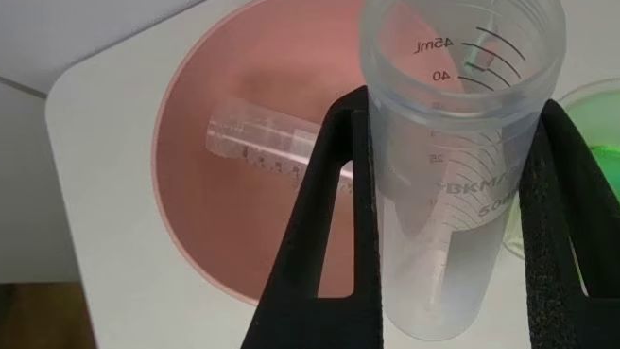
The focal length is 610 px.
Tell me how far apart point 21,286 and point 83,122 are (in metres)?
1.053

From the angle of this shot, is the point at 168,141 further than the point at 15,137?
No

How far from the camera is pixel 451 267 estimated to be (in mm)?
131

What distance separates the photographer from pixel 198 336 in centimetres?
37.5

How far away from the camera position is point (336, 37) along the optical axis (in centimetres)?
31.1

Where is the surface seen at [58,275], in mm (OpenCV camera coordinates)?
(-355, 142, 935)

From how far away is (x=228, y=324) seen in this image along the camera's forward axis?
36.9cm

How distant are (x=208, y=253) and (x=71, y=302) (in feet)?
3.618

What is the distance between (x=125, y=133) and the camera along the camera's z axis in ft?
1.343

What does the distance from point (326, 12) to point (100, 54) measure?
185 millimetres

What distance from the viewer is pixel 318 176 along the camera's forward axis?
0.106 metres

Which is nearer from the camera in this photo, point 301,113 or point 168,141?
point 168,141

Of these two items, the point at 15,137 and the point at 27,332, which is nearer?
the point at 15,137

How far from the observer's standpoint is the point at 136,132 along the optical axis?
40.7 cm

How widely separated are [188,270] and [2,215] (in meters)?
0.324

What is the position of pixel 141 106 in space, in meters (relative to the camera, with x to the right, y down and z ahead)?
(-0.107, -0.044, 0.406)

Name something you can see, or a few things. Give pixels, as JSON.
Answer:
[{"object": "upright clear tube", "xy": [453, 155]}]

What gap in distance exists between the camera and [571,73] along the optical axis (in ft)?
1.041
